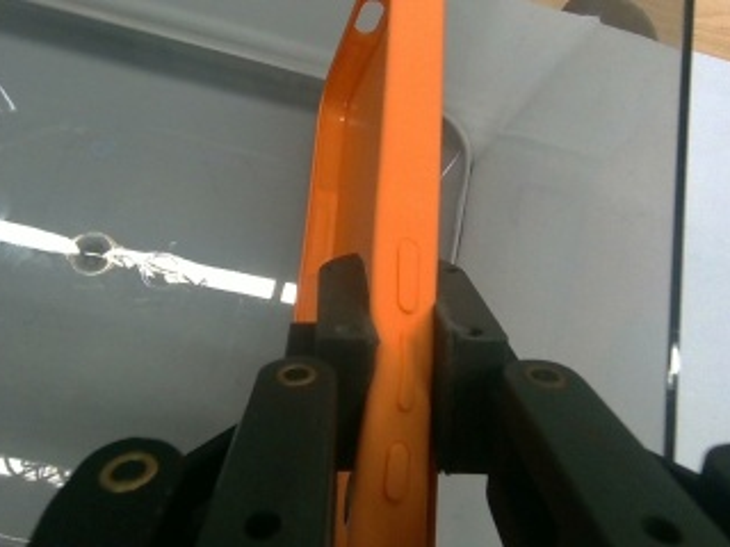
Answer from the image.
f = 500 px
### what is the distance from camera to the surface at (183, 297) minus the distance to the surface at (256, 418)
about 9.2 centimeters

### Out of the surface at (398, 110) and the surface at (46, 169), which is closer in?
the surface at (398, 110)

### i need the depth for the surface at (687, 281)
about 18.6 centimeters

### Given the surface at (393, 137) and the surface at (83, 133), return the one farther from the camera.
the surface at (83, 133)

